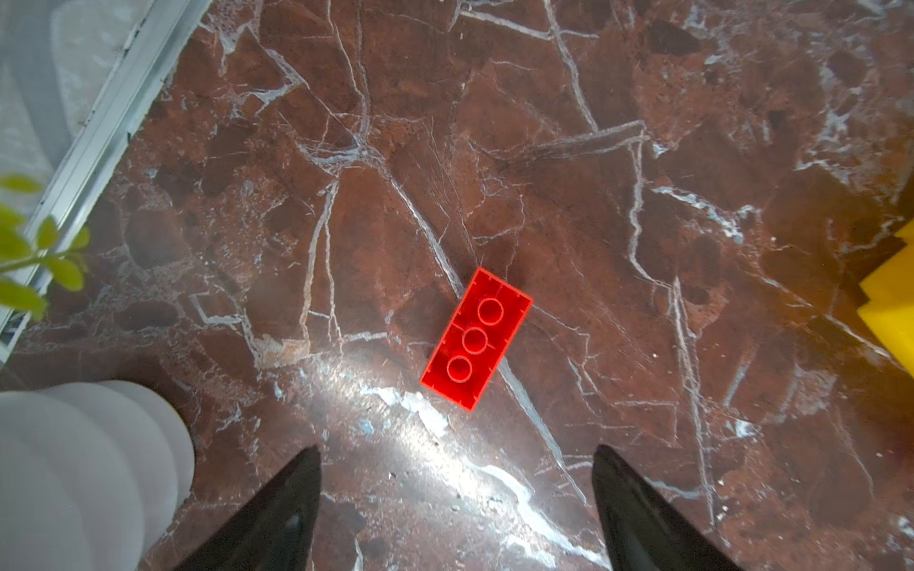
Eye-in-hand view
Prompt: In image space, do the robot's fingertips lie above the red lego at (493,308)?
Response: No.

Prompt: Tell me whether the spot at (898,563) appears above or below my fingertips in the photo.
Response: In the photo, the spot at (898,563) is below the fingertips.

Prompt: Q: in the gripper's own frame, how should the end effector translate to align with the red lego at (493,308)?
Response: In the wrist camera view, aligning the jaws with the red lego at (493,308) takes a move of 2.1 centimeters right and 0.4 centimeters up.

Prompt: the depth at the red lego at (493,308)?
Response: The red lego at (493,308) is at a depth of 16.3 centimeters.

